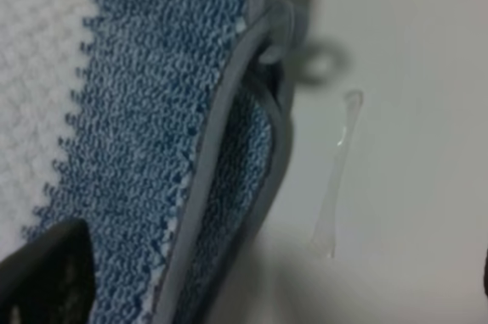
(1) What depth would a depth sensor at the camera report for the grey hem at column 228, row 86?
(A) 85 millimeters
(B) 42 millimeters
(C) 172 millimeters
Solution: C
(2) To get the grey hem at column 228, row 86 straight ahead of the gripper, up or down in its camera view?
(A) down
(B) up
Solution: B
(3) distance left right from fingers to the grey hem at column 228, row 86?
Solution: 18 millimeters to the left
